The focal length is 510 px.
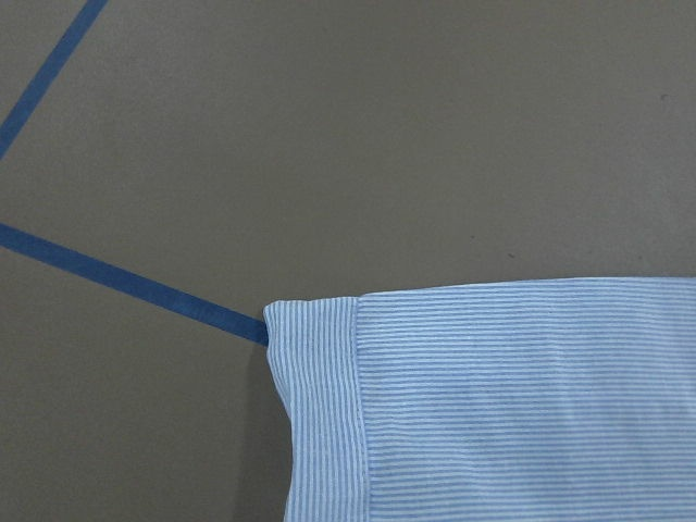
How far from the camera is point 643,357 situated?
0.226m

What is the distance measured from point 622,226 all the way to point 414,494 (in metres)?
0.170

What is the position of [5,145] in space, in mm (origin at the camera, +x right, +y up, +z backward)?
(-168, 58, -248)

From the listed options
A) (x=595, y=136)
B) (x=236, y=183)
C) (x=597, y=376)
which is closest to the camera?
(x=597, y=376)

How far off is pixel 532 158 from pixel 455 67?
0.067m

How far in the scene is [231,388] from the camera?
0.719 feet

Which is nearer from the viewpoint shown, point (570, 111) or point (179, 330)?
point (179, 330)

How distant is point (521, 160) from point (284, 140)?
0.125 metres

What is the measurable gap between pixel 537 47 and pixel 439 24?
0.191 ft

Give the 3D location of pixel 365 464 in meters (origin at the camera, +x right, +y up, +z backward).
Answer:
(0.007, -0.078, -0.197)

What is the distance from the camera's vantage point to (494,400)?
0.218 m

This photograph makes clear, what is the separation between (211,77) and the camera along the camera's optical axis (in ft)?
0.882

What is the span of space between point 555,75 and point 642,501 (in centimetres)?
22.0

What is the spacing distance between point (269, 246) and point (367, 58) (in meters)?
0.123

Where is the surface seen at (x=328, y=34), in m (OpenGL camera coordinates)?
(-0.011, 0.129, -0.284)

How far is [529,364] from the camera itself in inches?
8.88

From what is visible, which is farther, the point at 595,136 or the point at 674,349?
the point at 595,136

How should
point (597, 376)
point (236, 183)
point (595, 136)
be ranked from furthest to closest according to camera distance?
point (595, 136), point (236, 183), point (597, 376)

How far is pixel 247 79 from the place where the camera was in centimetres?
27.0

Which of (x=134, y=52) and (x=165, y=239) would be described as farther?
(x=134, y=52)

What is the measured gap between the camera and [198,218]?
0.797ft

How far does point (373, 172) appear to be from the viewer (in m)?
0.258

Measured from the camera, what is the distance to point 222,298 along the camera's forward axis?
0.232m
